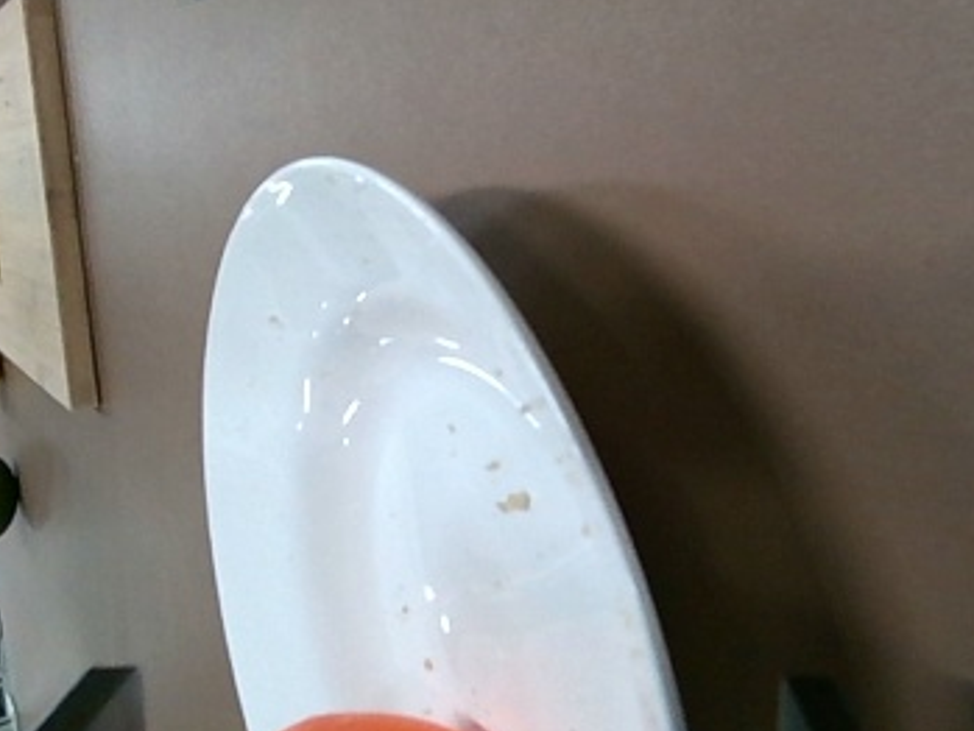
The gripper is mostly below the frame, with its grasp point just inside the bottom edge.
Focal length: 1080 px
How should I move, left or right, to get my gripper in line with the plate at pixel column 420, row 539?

In the photo, the plate at pixel column 420, row 539 is found to the left of the gripper.

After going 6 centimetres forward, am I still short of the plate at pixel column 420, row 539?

yes

